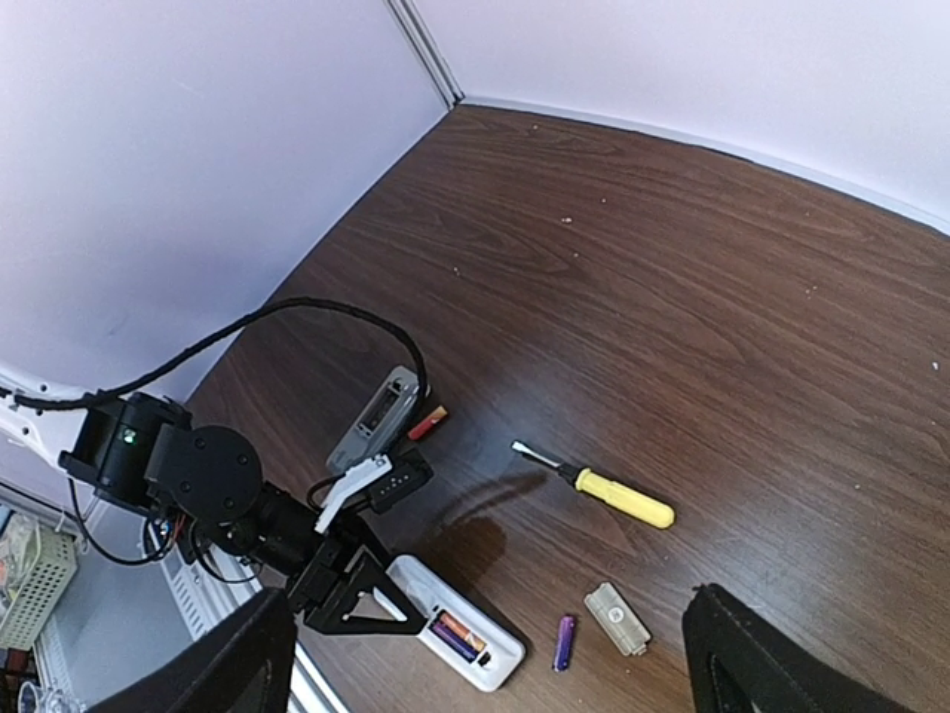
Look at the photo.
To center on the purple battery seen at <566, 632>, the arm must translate right.
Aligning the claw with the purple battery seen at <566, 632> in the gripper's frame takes 6 centimeters right and 24 centimeters down.
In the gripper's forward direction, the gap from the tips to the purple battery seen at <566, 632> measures 16 centimeters.
